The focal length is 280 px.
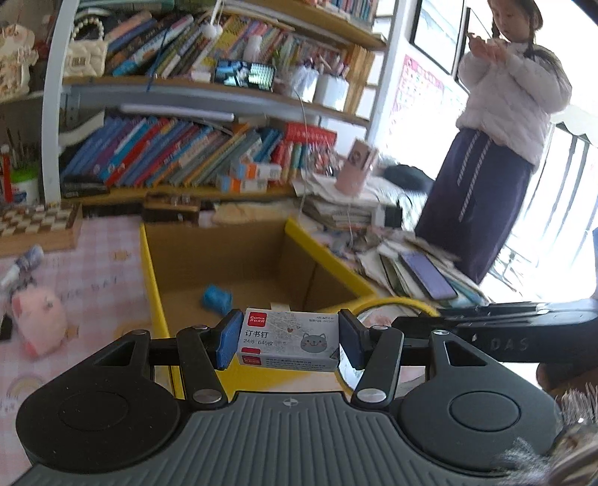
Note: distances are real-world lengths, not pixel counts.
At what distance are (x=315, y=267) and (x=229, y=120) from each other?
514 millimetres

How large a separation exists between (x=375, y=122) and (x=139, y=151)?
737 mm

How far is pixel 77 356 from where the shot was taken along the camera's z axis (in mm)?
250

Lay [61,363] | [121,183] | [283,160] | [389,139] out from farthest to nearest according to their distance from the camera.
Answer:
[389,139], [283,160], [121,183], [61,363]

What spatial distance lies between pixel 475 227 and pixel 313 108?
573 mm

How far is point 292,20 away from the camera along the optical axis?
62.3cm

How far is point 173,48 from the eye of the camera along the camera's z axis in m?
0.52

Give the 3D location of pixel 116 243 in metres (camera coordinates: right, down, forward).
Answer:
(-0.343, -0.011, 0.481)

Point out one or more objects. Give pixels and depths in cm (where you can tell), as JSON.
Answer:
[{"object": "open yellow cardboard box", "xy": [153, 277]}, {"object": "pink plush toy", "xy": [39, 318]}, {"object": "small staple box", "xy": [288, 338], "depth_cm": 12.6}, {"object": "phone", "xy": [428, 275], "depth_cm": 52.2}, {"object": "chessboard", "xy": [36, 222]}, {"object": "person", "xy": [501, 123], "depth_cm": 52.4}]

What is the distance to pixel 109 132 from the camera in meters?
0.54

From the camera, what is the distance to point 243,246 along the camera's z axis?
43.4 cm

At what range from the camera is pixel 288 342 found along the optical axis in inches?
4.91

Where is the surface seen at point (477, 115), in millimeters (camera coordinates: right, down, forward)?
(522, -369, 580)

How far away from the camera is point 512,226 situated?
23.67 inches

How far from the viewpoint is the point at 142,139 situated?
0.60 meters

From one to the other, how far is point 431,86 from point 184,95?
142.7cm

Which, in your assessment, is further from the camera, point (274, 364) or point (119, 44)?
point (119, 44)

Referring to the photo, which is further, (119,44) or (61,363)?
(119,44)
